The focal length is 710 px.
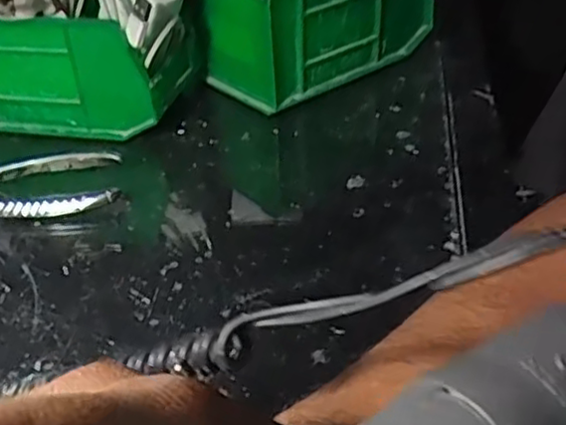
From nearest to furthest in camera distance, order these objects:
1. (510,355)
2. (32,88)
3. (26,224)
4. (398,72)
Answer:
1. (510,355)
2. (26,224)
3. (32,88)
4. (398,72)

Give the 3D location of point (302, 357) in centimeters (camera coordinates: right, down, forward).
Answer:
(0.9, 6.7, 32.7)

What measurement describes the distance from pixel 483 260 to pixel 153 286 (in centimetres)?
24.4

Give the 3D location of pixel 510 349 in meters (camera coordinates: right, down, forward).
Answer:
(0.038, 0.023, 0.122)

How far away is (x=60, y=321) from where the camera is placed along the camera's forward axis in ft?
1.149

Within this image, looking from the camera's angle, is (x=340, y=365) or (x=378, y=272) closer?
(x=340, y=365)

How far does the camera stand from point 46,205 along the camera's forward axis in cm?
42.4

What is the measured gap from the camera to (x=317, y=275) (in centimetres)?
37.0

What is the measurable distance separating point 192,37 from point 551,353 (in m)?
0.458

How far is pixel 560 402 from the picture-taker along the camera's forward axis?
0.380ft

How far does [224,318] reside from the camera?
35.1cm

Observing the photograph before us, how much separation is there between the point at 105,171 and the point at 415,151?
0.654ft

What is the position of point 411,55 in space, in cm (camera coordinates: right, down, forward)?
(10.1, -12.4, 57.6)

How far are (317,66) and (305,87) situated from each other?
18mm

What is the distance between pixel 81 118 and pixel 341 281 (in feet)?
0.783

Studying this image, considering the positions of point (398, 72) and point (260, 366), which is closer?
point (260, 366)

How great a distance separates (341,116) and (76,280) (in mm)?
227

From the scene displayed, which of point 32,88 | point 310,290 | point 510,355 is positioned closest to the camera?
point 510,355

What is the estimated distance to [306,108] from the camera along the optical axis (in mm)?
516

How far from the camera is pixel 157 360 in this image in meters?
0.195

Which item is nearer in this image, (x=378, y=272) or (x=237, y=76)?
(x=378, y=272)

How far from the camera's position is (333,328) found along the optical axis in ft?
1.109

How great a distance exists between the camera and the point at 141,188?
451mm
